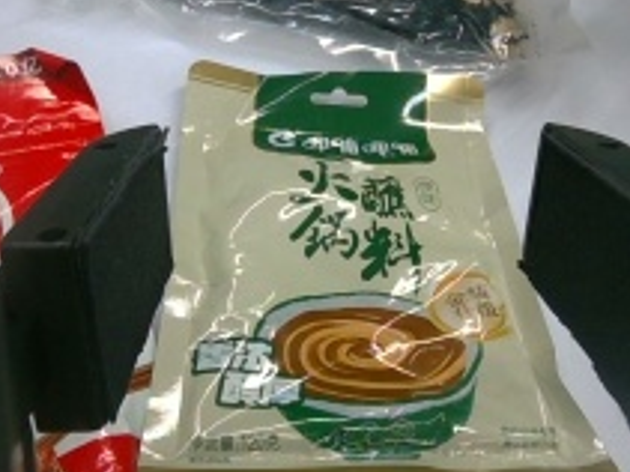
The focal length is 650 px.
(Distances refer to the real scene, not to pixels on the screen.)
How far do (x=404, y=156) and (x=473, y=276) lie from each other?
6.0 cm

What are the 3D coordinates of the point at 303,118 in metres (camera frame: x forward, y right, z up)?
(0.264, -0.005, 0.049)

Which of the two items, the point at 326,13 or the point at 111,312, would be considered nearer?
the point at 111,312

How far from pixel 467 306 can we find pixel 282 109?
0.366 ft

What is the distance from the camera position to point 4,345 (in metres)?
0.068

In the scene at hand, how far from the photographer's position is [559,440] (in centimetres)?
18.5

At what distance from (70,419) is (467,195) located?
194 mm

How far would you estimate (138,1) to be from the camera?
30.3 cm

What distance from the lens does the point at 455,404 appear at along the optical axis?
19.1 centimetres

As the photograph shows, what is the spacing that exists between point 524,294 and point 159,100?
16.5 centimetres

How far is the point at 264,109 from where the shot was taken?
26.6 cm

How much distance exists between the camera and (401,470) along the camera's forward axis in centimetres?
17.7

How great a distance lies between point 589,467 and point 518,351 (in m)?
0.039

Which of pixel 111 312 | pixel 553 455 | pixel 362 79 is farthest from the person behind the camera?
pixel 362 79

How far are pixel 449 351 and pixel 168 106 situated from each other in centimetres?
15.4

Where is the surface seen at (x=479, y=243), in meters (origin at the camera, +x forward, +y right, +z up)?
(0.235, 0.059, -0.002)

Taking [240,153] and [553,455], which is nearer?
[553,455]

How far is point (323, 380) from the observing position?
7.53 inches

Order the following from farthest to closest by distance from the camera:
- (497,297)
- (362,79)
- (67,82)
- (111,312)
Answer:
(362,79) > (67,82) > (497,297) > (111,312)

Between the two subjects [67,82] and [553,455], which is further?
[67,82]

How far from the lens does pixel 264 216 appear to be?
0.229 m

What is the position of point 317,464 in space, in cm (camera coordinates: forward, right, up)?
(17.5, 0.1, -6.0)

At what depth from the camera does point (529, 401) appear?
19.3 centimetres
